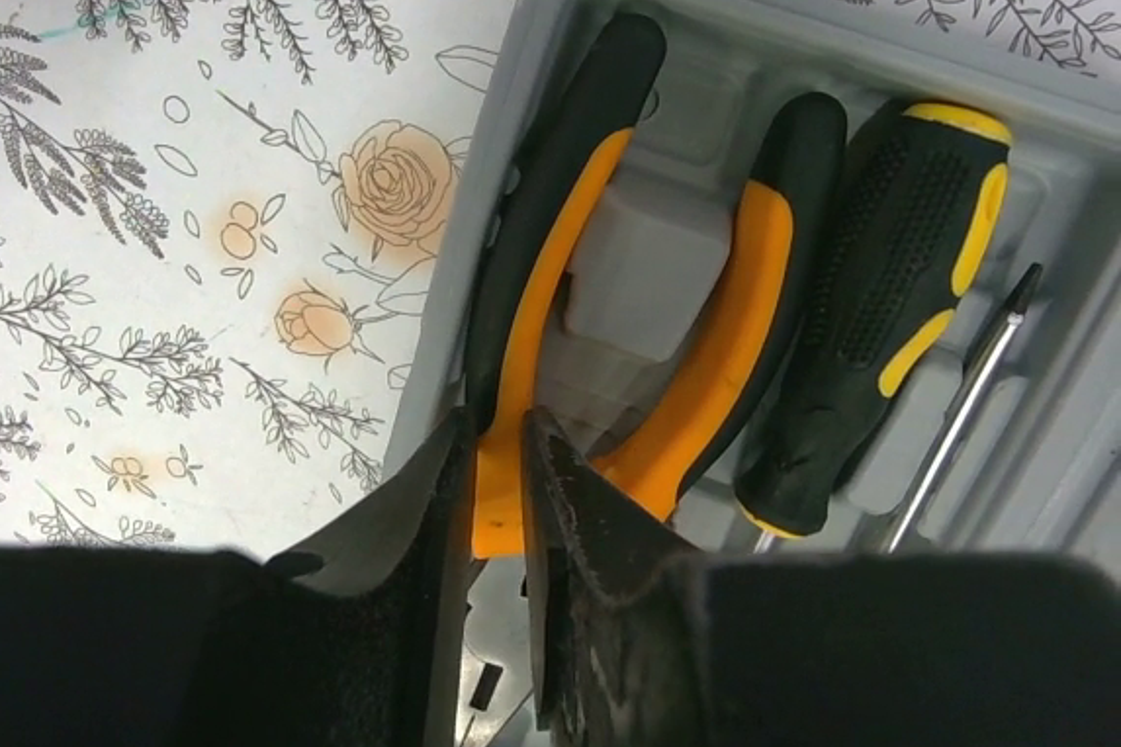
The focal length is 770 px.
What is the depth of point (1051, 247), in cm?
14.2
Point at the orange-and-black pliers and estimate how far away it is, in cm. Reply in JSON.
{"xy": [566, 161], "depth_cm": 12.8}
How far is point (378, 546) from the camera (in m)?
0.080
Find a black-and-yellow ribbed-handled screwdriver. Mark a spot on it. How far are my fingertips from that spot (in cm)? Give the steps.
Where the fingertips would meet: pixel (498, 423), depth ≈ 14.9 cm
Black-and-yellow ribbed-handled screwdriver: pixel (918, 212), depth ≈ 12.8 cm
Forward = object depth - fingertip depth = 12.8 - 14.9 = -2.1 cm
Right of the fingertips ≈ 7.1 cm
Down from the fingertips ≈ -3.8 cm
Total distance = sqrt(forward^2 + right^2 + down^2) = sqrt((-2.1)^2 + 7.1^2 + (-3.8)^2) = 8.3 cm
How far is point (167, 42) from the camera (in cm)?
16.8
